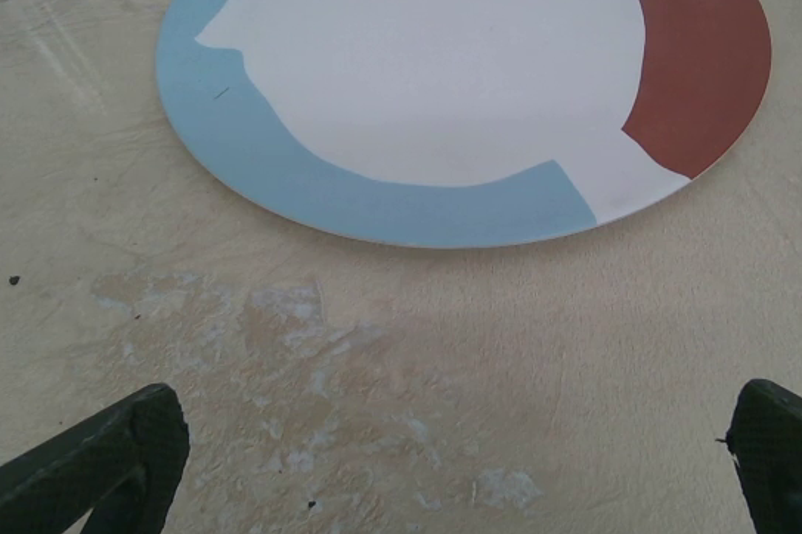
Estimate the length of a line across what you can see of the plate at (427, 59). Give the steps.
True size ≈ 24.6 cm
Edges: (157, 59), (770, 59)
Apparent size = 770 - 157 = 613 px
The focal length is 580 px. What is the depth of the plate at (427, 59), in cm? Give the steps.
Depth = focal length * true size / apparent size = 580 * 24.6 / 613 = 23.3 cm
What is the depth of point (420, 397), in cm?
15.4
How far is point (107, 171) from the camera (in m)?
0.206
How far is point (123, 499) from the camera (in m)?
0.082
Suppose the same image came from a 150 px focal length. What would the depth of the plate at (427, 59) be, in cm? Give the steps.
Depth = focal length * true size / apparent size = 150 * 24.6 / 613 = 6.0 cm
